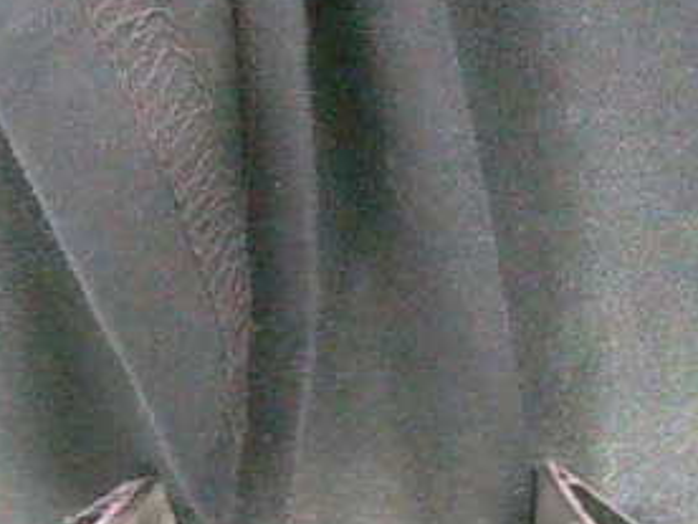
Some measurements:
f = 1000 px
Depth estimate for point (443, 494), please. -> It's roughly 145 mm from the lens.
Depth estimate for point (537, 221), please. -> It's roughly 132 mm from the lens.
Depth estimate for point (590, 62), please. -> It's roughly 125 mm from the lens.
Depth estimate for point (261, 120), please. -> It's roughly 120 mm from the lens.
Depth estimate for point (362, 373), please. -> It's roughly 137 mm from the lens.
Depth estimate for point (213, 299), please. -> It's roughly 127 mm from the lens.
